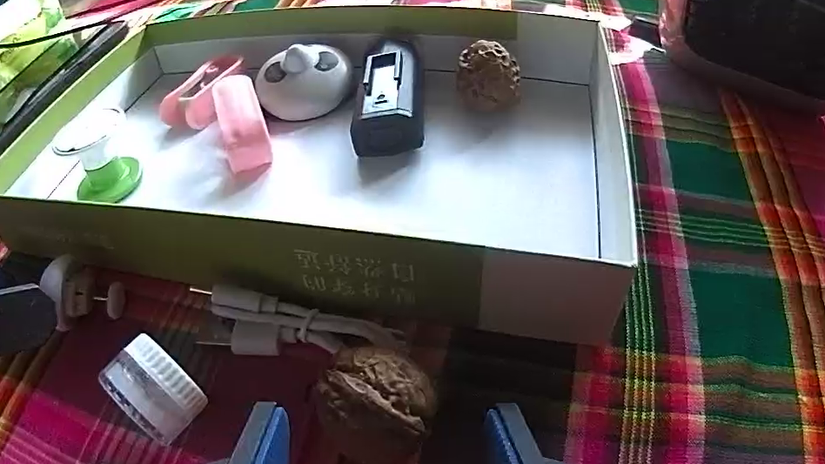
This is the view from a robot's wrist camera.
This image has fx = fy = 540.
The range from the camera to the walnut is 0.12 m.
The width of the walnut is 0.03 m.
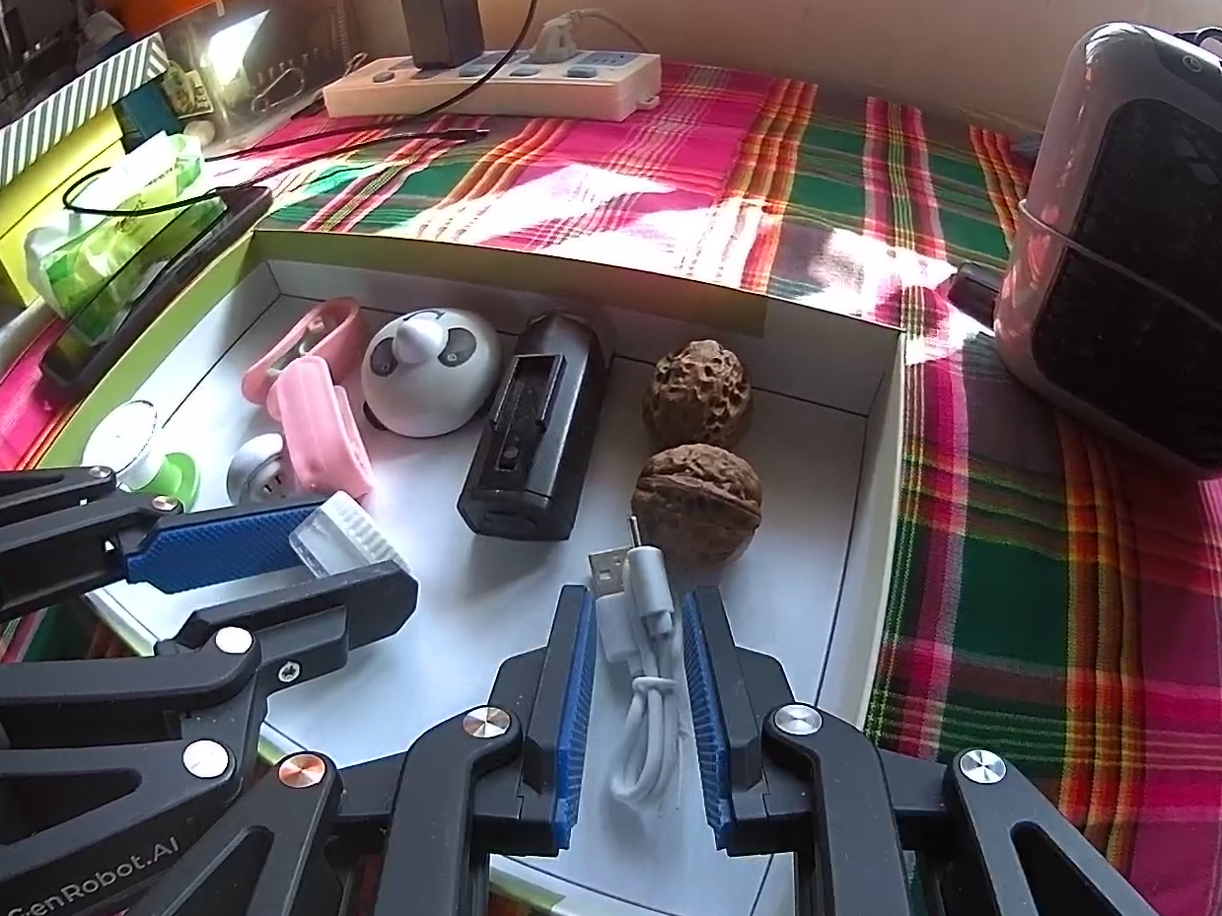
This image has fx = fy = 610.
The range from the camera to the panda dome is 0.17 m.
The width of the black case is 0.03 m.
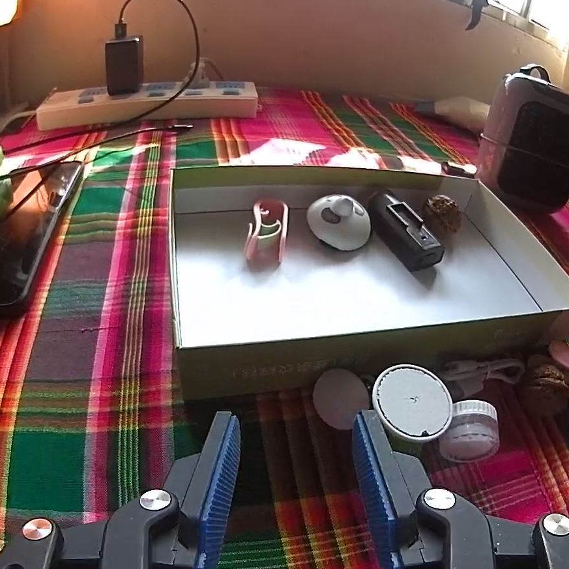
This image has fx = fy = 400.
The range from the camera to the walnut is 0.26 m.
